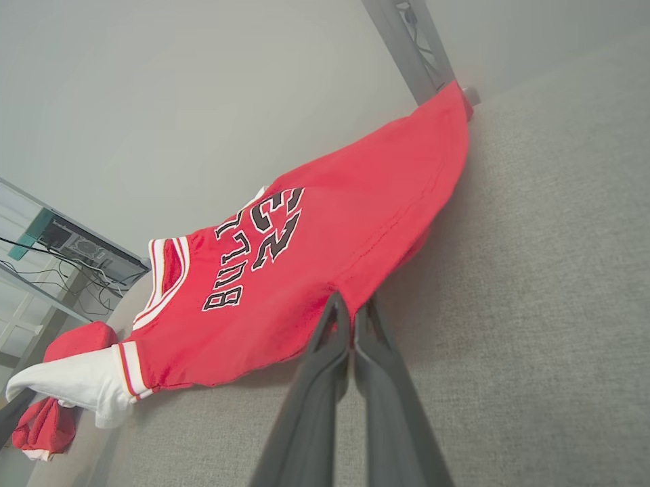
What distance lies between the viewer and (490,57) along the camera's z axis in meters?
0.47

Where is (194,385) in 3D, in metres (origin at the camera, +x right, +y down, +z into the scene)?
(-0.111, 0.122, 0.291)

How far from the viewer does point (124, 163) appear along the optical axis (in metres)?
0.78

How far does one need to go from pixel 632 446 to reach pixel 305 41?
0.57m

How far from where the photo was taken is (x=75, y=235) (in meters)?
1.28

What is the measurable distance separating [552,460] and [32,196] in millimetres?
1207

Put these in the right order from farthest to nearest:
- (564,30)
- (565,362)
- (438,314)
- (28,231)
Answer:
(28,231) → (564,30) → (438,314) → (565,362)

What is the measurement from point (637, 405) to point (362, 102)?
542mm

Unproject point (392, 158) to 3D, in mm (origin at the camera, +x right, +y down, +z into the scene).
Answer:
(49, -62, 241)

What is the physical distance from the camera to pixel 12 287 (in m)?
1.72

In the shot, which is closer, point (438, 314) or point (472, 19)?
point (438, 314)

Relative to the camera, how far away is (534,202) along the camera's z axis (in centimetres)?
20.1

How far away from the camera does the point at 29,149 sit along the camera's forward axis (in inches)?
31.27

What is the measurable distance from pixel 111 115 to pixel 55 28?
6.40 inches

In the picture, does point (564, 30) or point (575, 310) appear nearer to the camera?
point (575, 310)

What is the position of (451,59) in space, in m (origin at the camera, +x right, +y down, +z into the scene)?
(0.191, -0.278, 0.488)

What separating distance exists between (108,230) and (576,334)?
1144 mm

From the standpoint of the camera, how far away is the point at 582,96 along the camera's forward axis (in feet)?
0.74

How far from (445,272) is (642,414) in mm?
113

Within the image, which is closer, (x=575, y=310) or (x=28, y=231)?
(x=575, y=310)

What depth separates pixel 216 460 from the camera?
0.23 m

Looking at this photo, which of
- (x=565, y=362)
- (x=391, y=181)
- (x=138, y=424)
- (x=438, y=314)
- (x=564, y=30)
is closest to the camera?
(x=565, y=362)

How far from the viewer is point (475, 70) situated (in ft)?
1.62
